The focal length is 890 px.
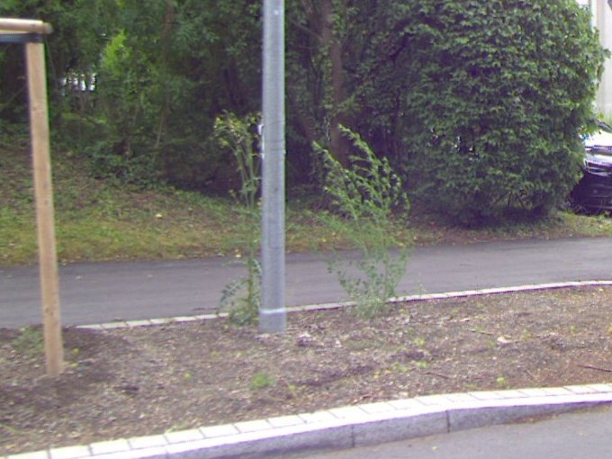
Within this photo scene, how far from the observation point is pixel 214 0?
11.1 m

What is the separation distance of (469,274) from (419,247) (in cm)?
156

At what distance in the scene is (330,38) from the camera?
34.5ft

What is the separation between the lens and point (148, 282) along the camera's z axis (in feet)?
25.7

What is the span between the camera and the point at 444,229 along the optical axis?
34.7 feet

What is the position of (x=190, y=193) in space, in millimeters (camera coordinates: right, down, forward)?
(-1331, -432, 11018)

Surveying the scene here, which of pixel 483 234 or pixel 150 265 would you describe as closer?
pixel 150 265

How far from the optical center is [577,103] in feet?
36.3

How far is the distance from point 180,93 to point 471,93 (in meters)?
3.42

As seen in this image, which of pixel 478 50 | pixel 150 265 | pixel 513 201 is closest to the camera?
pixel 150 265

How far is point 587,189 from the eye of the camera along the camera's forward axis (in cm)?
1379

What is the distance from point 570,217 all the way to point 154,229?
5.52 metres

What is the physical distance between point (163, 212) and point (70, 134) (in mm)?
2352

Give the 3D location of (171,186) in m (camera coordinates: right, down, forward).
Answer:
(-1.56, -0.50, 11.09)

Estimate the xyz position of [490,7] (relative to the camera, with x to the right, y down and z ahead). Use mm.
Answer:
(2214, -2570, 10377)

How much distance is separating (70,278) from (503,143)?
17.1 ft

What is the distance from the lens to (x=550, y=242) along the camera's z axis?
9948mm

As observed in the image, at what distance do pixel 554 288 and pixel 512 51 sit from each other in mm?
3669

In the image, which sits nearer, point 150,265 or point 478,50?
point 150,265

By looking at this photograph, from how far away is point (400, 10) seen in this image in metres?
10.6

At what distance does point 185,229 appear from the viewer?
980 centimetres

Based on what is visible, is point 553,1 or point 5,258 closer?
point 5,258

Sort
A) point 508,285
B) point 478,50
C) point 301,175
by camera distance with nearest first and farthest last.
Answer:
point 508,285
point 478,50
point 301,175
